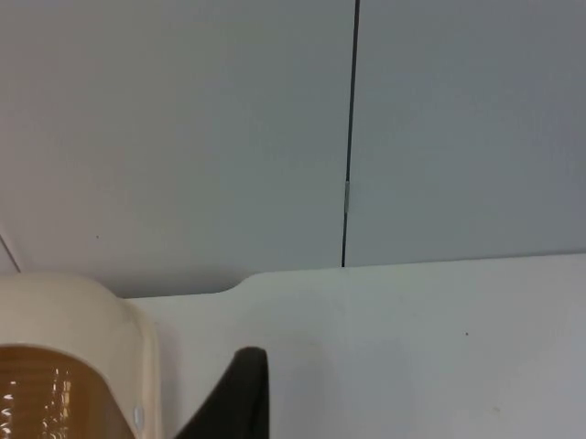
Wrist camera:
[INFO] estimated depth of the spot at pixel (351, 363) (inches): 24.7
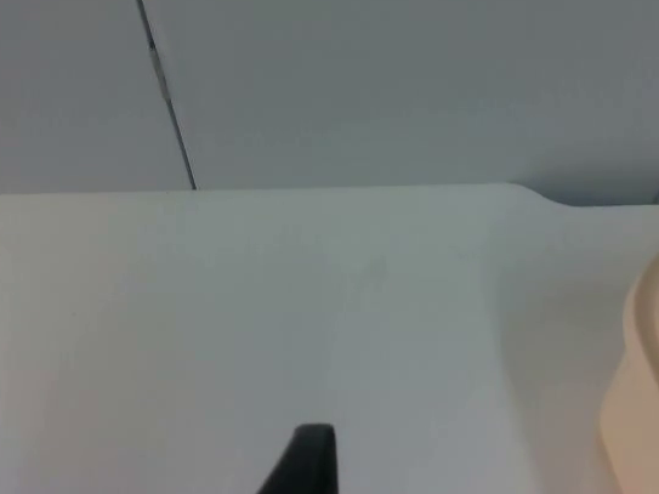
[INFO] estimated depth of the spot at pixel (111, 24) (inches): 19.8
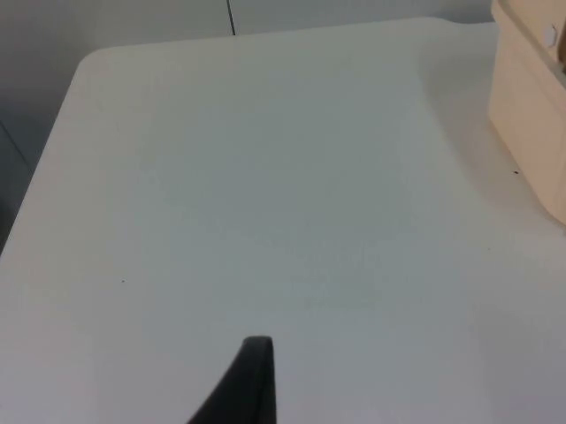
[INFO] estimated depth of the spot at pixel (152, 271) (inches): 19.4
